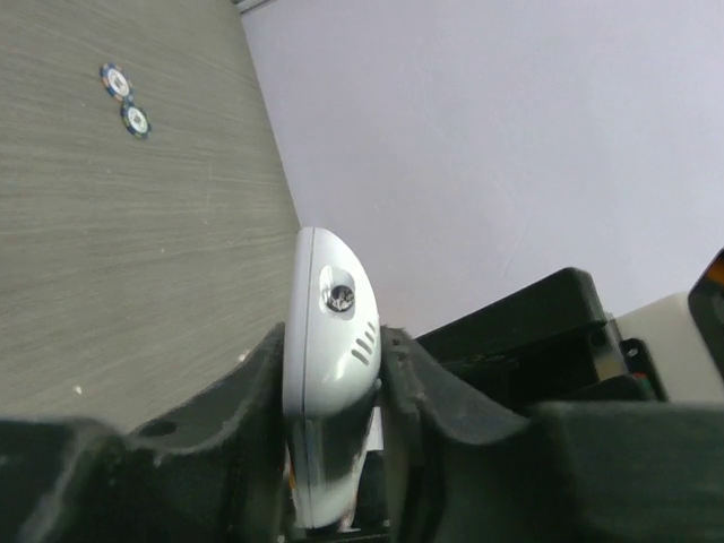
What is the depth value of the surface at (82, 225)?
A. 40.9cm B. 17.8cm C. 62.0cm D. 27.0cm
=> A
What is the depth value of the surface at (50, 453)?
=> 3.2cm
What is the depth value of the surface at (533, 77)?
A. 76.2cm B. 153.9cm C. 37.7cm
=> A
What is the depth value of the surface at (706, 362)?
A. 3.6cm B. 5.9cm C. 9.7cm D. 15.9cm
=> D
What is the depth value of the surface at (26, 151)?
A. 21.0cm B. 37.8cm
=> B
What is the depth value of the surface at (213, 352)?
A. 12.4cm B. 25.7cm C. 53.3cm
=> C
